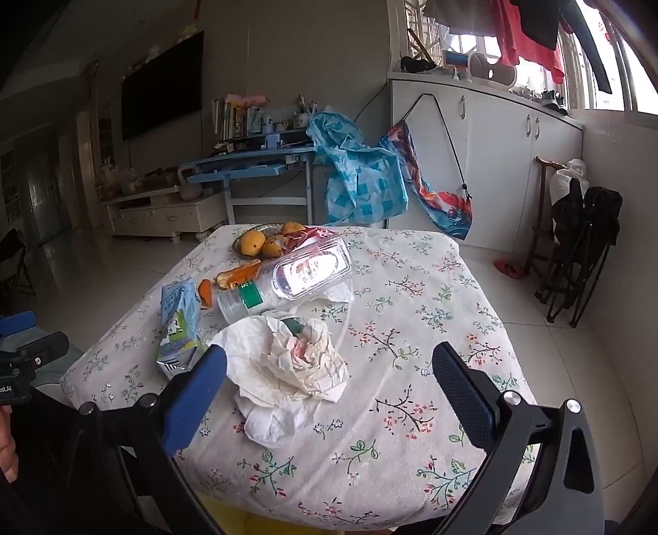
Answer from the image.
250 mm: is the spot at (339, 424) farther than that from the camera? Reply YES or NO.
NO
How far does the camera sit from the spot at (112, 301)? Tell me briefly.
Its depth is about 1064 mm.
Range to the spot at (301, 258)? Tell me briefly.
Roughly 282 mm from the viewpoint.
Measure the spot at (380, 223) to the spot at (339, 424), straight line. Tell me briefly.
Best guess: 1228 mm.
Work out how far the spot at (472, 147) is from the camera's viewpoint. Tell me briefly.
About 1028 mm.
Is the spot at (370, 401) farther from the camera than the spot at (433, 480), or is it the other way around? Tell me briefly.
The farther one is the spot at (370, 401).
What's the distance to the spot at (380, 223) from the camera position? Tell me briefly.
Depth: 1310 mm.
